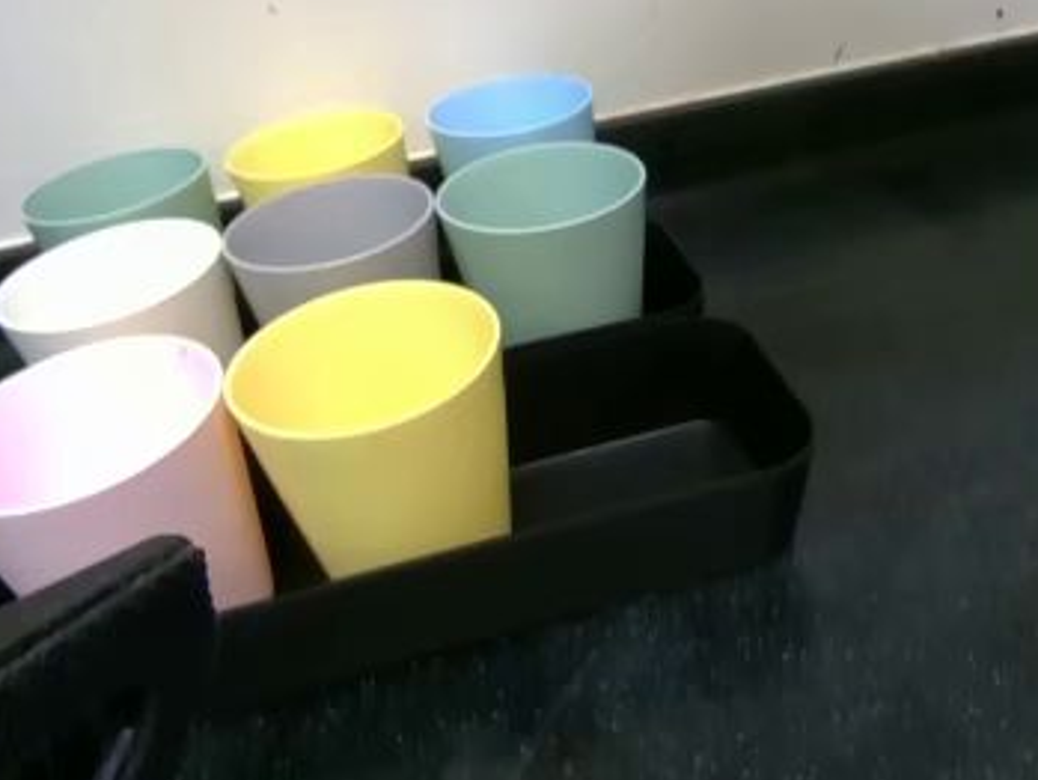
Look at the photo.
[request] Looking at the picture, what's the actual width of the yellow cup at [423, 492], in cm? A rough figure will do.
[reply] approximately 6 cm
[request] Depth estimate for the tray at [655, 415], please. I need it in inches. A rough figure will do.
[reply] approximately 14 in
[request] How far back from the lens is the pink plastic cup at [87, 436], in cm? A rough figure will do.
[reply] approximately 28 cm
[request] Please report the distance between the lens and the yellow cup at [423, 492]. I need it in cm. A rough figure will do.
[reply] approximately 25 cm
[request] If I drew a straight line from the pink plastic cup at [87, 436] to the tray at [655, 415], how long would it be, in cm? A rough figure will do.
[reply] approximately 18 cm
